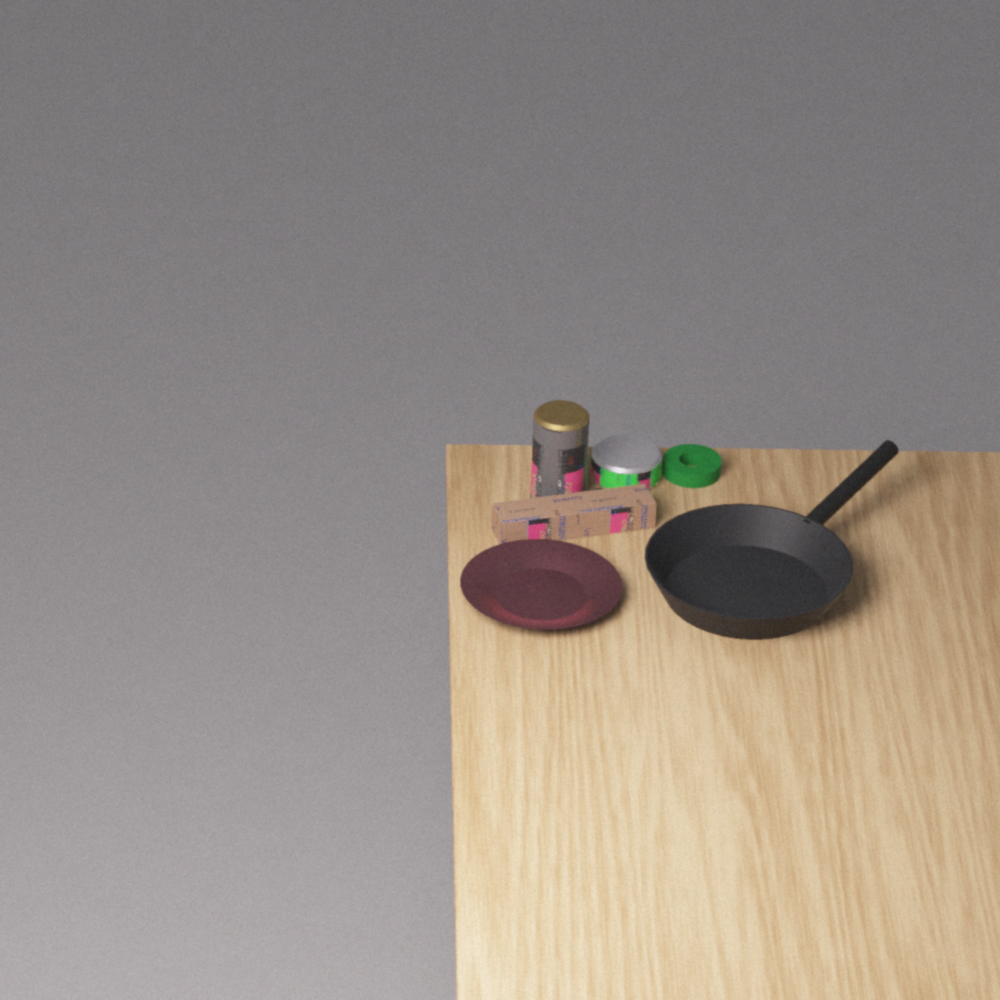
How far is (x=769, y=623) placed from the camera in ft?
14.748

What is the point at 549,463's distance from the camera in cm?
469.9

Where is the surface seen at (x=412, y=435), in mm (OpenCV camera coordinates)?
(-142, -105, 6478)

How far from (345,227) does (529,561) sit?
2504 millimetres

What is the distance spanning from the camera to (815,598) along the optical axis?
459.6cm

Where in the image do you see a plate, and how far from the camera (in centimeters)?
(541,584), 460.3 centimeters

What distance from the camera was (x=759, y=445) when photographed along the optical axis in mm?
6486

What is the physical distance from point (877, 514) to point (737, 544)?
190 mm

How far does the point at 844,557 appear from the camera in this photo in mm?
4606

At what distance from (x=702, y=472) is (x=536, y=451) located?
0.218 metres

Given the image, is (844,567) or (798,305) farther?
(798,305)

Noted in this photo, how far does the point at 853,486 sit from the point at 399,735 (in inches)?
49.94

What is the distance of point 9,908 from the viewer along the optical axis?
213.47 inches

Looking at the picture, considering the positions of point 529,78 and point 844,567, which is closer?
point 844,567

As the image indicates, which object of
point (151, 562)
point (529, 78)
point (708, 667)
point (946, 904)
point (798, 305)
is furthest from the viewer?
point (529, 78)

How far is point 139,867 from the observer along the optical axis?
18.066 ft

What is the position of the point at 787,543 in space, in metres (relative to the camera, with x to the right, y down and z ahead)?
(0.336, 0.051, 4.673)

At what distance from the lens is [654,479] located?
15.692 feet
